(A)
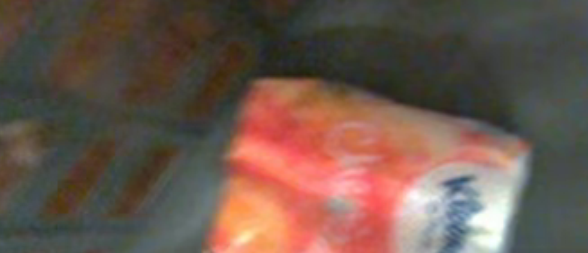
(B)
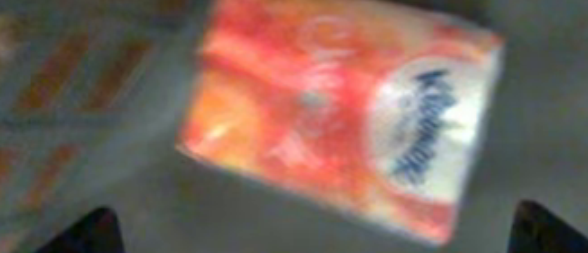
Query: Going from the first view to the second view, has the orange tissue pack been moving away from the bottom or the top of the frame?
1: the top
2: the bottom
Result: 2
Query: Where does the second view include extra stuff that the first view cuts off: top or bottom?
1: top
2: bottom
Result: 2
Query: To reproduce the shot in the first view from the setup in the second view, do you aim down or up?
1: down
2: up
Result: 2
